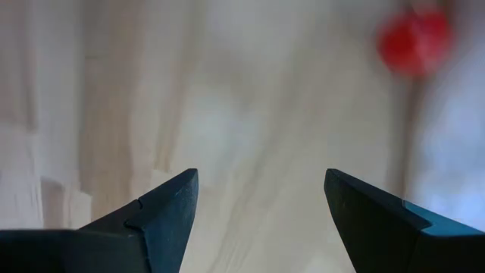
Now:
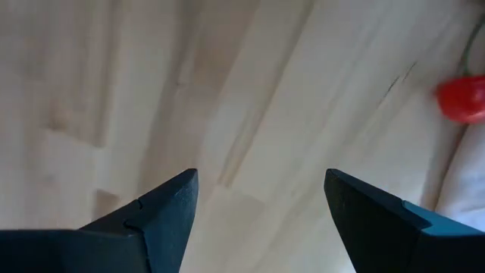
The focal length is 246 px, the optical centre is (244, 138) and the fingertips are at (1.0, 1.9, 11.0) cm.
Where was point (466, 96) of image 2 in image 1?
[410, 43]
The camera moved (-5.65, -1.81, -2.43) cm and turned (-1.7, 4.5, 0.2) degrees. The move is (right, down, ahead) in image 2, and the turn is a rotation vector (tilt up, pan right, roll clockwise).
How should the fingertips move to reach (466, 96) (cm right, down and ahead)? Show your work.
In image 1: (410, 43)
Lens distortion: small
Without the rotation = (410, 43) rotated by (1.7, -4.5, -0.2) degrees = (385, 39)
Disparity in x = 385 - 466 = -81 px
Pixels from centre = 385 - 244 = 141 px
Depth = (focal length * move right - pixels from centre * move ahead) / disparity = (246 * (-5.65) - 141 * (-2.43)) / (-81) = (-1389.9 - (-342.63)) / (-81) = -1047.27 / (-81) = 12.9 cm
Right of the camera: about 11.8 cm
Down from the camera: about -2.3 cm
Offset = (right, down, depth) - fingertips = (11.8, -2.3, 12.9) - (1.0, 1.9, 11.0) = (10.8, -4.2, 1.9) cm
Between the fingers? no
